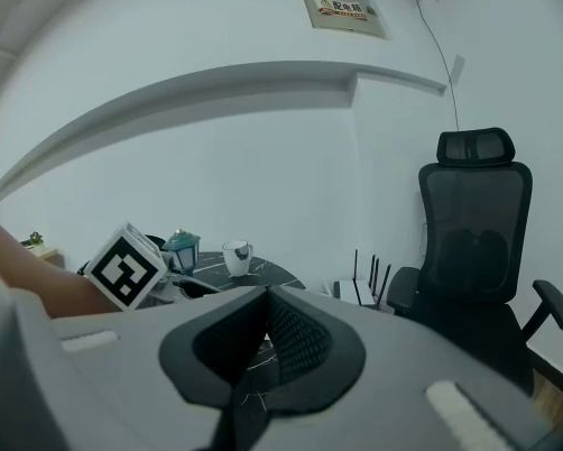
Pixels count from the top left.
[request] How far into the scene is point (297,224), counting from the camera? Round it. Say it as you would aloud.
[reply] Thirty-two inches.
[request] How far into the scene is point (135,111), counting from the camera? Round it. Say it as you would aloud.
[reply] Twenty-two inches.
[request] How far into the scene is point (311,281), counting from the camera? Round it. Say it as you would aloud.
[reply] Thirty-five inches.
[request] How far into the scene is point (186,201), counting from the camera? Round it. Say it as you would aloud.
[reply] Twenty-nine inches.
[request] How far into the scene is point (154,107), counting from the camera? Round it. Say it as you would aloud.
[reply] Twenty-three inches.
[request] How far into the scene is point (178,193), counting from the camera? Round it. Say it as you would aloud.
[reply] Twenty-eight inches.
